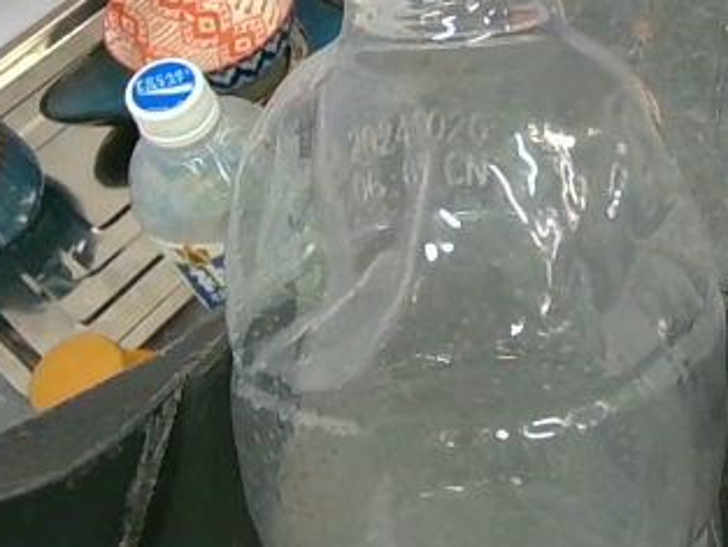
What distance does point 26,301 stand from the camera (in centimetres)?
56.1

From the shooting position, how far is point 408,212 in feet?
0.291

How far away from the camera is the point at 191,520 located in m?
0.103

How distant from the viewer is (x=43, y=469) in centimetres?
8.3

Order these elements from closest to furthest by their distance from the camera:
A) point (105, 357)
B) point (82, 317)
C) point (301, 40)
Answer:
point (105, 357) → point (82, 317) → point (301, 40)

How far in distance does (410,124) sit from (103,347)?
0.328m

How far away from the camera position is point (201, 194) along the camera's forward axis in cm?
37.5

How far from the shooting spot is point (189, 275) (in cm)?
41.8

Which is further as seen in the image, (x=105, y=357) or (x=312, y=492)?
(x=105, y=357)

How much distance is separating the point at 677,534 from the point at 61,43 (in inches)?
25.37

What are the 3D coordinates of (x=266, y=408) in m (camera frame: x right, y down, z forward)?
(-0.010, 0.014, 0.098)

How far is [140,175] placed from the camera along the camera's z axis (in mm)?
377

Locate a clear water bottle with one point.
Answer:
(480,324)

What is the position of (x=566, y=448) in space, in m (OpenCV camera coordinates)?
(0.020, 0.017, 0.088)

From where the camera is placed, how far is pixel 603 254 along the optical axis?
0.089 metres

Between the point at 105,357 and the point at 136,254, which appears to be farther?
the point at 136,254

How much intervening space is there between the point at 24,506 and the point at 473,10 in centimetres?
5.9

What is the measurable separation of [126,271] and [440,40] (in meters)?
0.489
